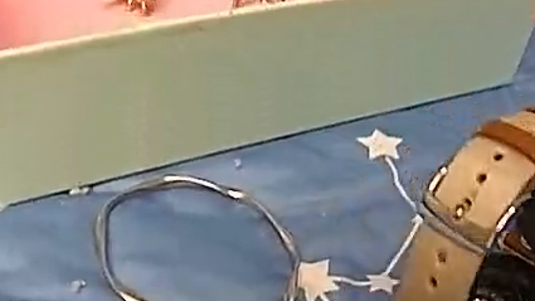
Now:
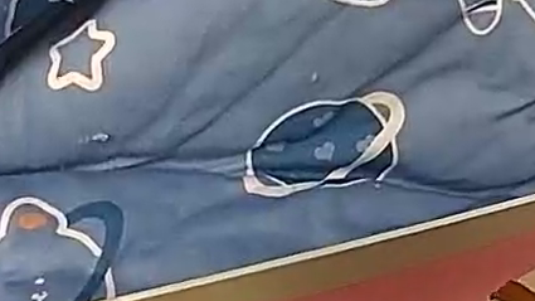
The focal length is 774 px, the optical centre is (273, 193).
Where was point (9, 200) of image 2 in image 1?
out of view
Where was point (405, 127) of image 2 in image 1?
out of view
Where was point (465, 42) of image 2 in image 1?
out of view
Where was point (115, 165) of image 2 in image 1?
out of view
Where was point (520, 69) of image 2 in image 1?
out of view
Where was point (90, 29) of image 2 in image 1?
out of view
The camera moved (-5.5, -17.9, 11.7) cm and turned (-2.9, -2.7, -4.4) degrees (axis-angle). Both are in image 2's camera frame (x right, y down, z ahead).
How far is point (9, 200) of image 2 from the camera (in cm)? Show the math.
Match in image 1: out of view, so can't triangulate
Depth by eye ≈ 20.6 cm
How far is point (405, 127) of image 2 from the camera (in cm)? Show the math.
Match in image 1: out of view, so can't triangulate
Depth by eye ≈ 23.6 cm
